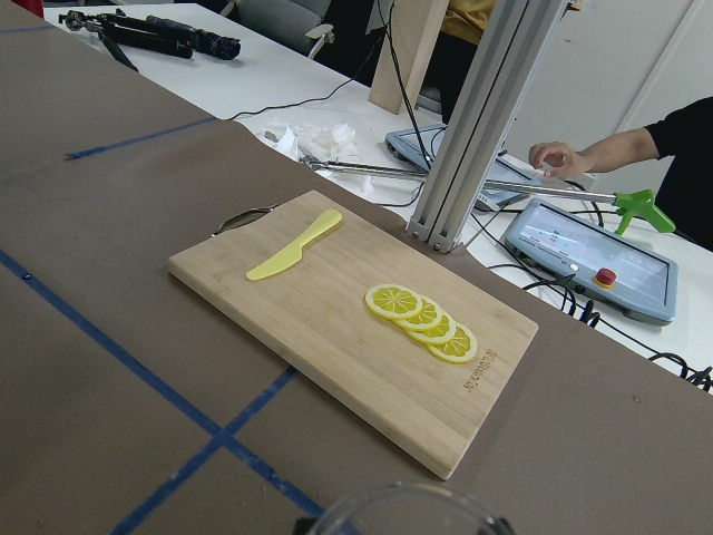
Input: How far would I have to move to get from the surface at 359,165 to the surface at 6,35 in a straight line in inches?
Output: About 25.0 inches
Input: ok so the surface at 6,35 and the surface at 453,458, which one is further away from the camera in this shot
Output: The surface at 6,35
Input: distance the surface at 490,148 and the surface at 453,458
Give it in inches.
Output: About 13.2 inches
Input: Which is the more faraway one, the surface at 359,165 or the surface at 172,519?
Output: The surface at 359,165
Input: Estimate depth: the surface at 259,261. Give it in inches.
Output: About 21.3 inches
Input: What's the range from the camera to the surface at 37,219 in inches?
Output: About 21.0 inches
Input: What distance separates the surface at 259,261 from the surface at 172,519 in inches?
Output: About 10.5 inches
